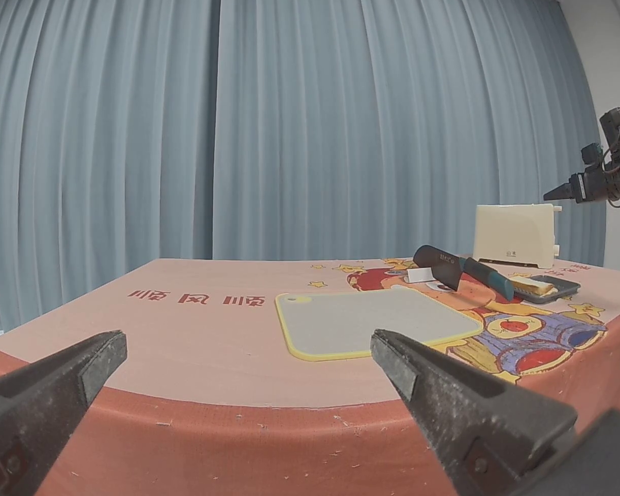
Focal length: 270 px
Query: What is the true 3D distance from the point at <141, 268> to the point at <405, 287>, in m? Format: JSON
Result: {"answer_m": 0.597}
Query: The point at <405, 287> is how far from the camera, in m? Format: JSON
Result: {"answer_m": 0.530}
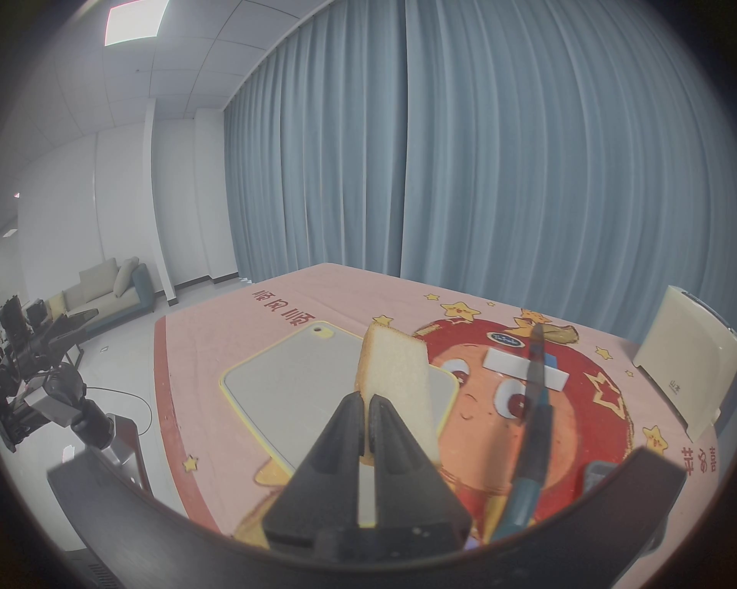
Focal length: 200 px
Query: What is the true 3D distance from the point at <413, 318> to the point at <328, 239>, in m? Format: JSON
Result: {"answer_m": 1.226}
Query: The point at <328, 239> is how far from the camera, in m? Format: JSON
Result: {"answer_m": 1.439}
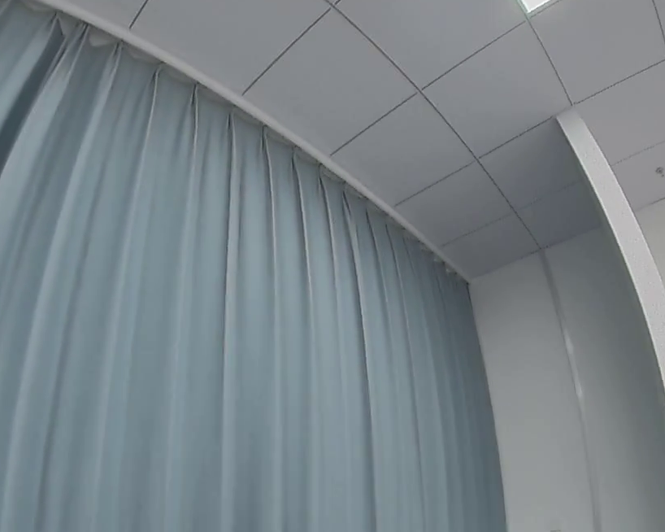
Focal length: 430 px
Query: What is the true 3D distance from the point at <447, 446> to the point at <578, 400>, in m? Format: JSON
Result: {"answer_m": 1.072}
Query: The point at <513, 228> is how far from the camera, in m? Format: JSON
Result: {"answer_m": 3.018}
